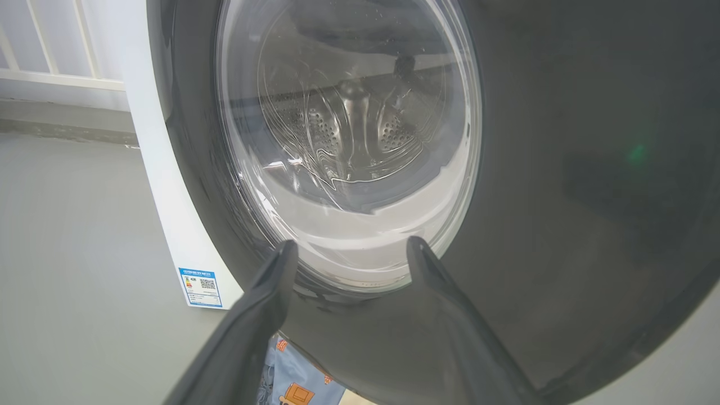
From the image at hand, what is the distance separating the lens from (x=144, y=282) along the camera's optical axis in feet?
2.049

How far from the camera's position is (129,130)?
1.125 metres

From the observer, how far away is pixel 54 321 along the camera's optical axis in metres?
0.512

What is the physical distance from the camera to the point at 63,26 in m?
0.970

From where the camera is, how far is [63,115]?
1.141 metres

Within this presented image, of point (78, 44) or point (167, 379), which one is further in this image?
point (78, 44)

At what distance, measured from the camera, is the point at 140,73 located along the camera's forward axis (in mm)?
328

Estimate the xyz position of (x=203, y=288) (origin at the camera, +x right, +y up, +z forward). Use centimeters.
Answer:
(-31.1, -13.9, 54.1)

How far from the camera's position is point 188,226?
45.9 centimetres

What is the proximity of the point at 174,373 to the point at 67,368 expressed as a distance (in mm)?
183

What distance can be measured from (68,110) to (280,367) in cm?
159.5

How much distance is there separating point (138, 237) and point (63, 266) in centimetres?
16.3

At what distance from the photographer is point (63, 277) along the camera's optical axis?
597 millimetres

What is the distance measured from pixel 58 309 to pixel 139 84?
53.1 cm

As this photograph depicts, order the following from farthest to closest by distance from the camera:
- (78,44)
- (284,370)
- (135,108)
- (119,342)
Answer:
(78,44), (119,342), (284,370), (135,108)

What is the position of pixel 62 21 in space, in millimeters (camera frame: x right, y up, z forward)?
(-1137, 748, 960)

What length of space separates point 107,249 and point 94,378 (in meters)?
0.357

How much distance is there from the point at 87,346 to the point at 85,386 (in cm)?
8.1

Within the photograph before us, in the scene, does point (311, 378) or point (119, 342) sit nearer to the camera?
point (311, 378)

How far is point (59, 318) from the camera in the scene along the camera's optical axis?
0.520 meters

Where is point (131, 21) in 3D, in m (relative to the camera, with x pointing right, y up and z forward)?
(-0.261, 0.225, 0.298)

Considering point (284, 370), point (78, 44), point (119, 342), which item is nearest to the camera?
point (284, 370)

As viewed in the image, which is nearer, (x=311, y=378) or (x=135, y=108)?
(x=135, y=108)
